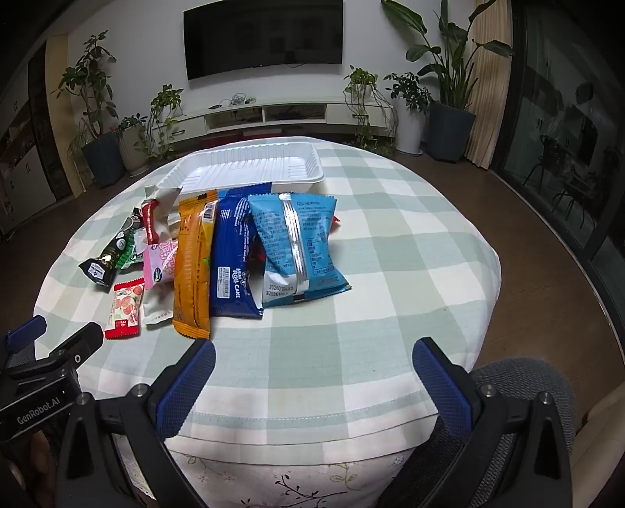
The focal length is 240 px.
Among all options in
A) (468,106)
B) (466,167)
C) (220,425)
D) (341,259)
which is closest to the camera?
(220,425)

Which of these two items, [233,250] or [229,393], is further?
[233,250]

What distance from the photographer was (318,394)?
148 mm

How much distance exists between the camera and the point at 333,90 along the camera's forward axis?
1652mm

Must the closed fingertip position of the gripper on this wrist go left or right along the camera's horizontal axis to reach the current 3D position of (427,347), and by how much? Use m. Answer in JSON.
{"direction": "right", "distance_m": 0.049}

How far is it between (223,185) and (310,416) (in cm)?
35.3

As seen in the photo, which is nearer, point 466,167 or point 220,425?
point 220,425

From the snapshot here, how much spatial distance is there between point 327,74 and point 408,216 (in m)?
2.05

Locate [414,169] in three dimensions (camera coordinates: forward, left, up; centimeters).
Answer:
(159.2, -77.4, 77.9)

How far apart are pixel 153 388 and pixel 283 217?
159 millimetres

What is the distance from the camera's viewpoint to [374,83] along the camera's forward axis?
149.8 cm

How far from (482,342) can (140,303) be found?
1.097 feet

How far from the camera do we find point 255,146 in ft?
1.39

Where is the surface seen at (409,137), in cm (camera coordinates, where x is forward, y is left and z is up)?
(167.3, -81.7, 113.2)

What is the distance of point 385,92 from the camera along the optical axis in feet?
5.12

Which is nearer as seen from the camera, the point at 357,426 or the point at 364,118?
the point at 357,426

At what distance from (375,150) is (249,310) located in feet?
6.06

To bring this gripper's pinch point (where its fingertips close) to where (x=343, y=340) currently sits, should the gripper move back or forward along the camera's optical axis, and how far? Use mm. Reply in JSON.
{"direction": "forward", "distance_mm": 49}

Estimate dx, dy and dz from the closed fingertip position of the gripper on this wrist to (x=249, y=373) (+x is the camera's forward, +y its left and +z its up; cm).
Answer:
(2.8, 4.7, -3.7)

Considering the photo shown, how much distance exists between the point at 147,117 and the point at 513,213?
10.327ft

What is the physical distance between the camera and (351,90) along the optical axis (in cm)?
139.8

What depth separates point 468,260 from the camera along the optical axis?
9.21 inches

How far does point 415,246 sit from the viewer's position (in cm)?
25.3

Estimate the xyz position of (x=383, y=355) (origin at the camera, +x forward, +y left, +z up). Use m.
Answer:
(0.168, -0.053, -0.063)

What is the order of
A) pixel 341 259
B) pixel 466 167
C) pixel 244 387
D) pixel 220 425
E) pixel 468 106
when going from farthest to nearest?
1. pixel 466 167
2. pixel 468 106
3. pixel 341 259
4. pixel 244 387
5. pixel 220 425

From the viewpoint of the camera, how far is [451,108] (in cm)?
134.9

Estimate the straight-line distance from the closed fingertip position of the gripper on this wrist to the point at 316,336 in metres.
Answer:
0.05
